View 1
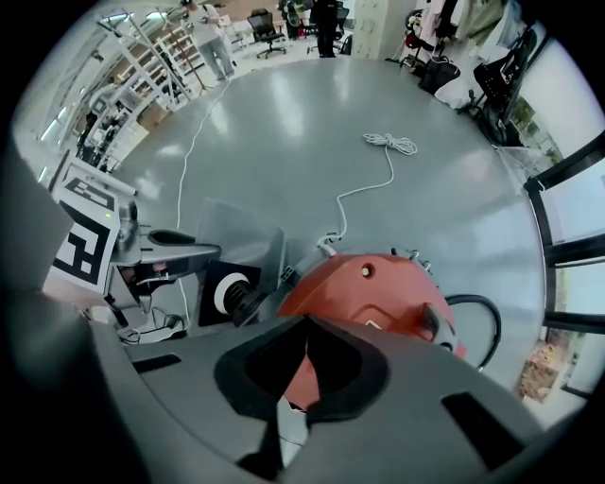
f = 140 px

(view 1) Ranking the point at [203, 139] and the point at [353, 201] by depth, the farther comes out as the point at [203, 139].
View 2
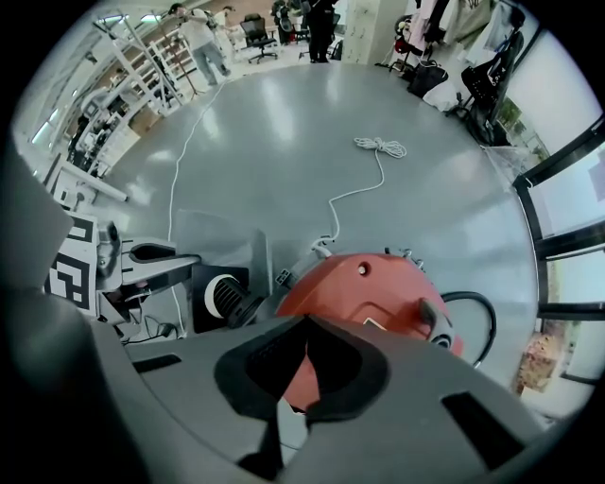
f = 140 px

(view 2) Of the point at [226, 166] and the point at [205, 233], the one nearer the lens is the point at [205, 233].
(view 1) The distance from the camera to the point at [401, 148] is 0.576 metres.
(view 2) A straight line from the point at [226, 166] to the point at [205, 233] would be 0.670 metres long.
